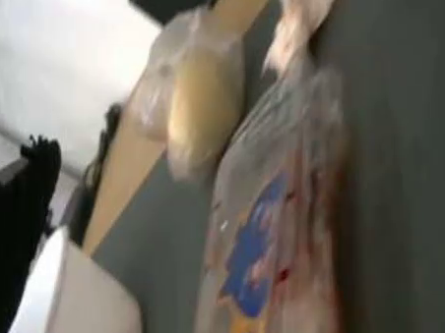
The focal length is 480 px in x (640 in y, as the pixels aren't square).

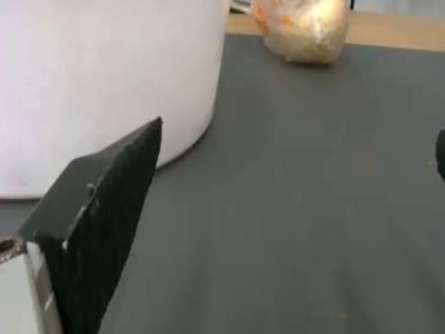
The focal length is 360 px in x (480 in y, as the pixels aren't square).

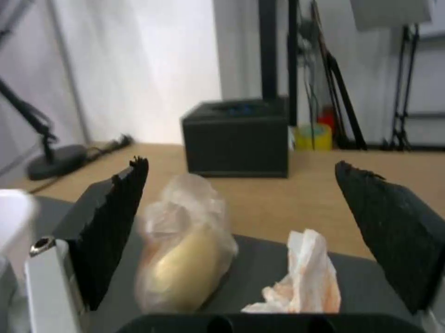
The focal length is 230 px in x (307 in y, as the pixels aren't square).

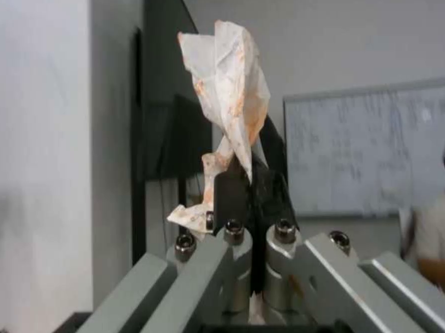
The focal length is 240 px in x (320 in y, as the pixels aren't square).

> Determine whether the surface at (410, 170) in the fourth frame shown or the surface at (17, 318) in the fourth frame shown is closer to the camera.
The surface at (17, 318) in the fourth frame shown
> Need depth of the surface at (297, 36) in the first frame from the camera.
0.323 m
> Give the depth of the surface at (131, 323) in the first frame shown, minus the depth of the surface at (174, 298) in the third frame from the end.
0.291 m
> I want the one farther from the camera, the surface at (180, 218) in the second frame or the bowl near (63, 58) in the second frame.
The surface at (180, 218) in the second frame
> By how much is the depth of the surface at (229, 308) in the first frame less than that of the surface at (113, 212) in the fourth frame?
0.657 m
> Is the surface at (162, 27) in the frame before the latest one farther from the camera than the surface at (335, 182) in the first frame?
Yes
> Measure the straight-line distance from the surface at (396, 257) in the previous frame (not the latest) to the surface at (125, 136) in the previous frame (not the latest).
0.737 m
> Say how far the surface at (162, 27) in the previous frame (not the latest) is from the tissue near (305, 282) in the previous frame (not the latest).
0.566 m
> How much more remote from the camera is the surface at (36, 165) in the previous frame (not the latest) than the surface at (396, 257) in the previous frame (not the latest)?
0.503 m
